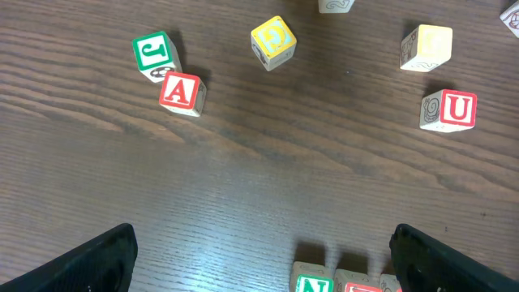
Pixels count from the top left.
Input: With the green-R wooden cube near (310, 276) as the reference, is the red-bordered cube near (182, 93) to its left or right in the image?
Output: left
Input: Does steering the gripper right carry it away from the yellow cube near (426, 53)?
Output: no
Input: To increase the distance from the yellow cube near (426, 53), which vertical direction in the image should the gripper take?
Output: down
